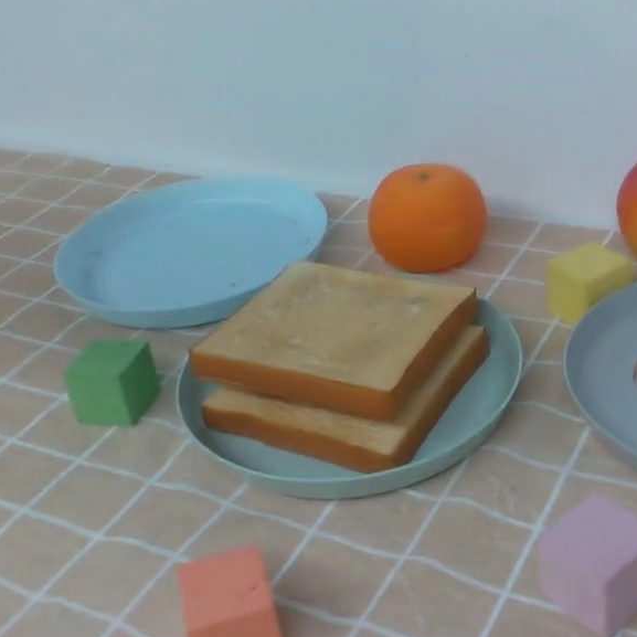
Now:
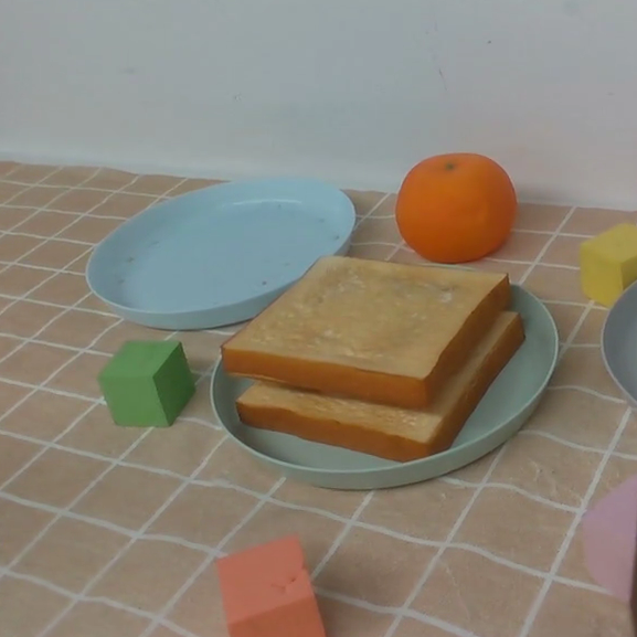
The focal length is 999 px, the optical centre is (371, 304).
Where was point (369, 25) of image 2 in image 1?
[348, 31]
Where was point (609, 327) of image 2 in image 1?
[572, 345]
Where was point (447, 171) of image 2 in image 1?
[421, 181]
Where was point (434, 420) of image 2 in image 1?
[397, 432]
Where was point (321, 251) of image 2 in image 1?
[292, 254]
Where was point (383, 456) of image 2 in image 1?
[346, 466]
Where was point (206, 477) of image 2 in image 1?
[169, 480]
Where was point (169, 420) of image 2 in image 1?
[133, 420]
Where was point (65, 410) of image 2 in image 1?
[28, 405]
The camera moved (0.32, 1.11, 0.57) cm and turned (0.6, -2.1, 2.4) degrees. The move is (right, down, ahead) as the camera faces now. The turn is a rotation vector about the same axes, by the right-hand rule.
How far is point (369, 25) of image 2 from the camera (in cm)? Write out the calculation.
In image 1: (348, 31)
Lens distortion: small
Without the rotation = (348, 31) rotated by (-0.6, 2.1, -2.4) degrees = (373, 43)
Disparity in y = 43 - 25 = 18 px
Pixels from centre = 43 - 304 = -261 px
Depth = (focal length · move down - pixels from centre · move ahead) / disparity = (999 · 1.11 - (-261) · 0.57) / 18 = (1108.89 - (-148.77)) / 18 = 1257.66 / 18 = 69.9 cm
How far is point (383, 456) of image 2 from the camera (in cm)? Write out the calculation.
In image 1: (346, 466)
Lens distortion: small
Without the rotation = (346, 466) rotated by (-0.6, 2.1, -2.4) degrees = (390, 477)
Disparity in y = 477 - 456 = 21 px
Pixels from centre = 477 - 304 = 173 px
Depth = (focal length · move down - pixels from centre · move ahead) / disparity = (999 · 1.11 - 173 · 0.57) / 21 = (1108.89 - 98.61) / 21 = 1010.28 / 21 = 48.1 cm
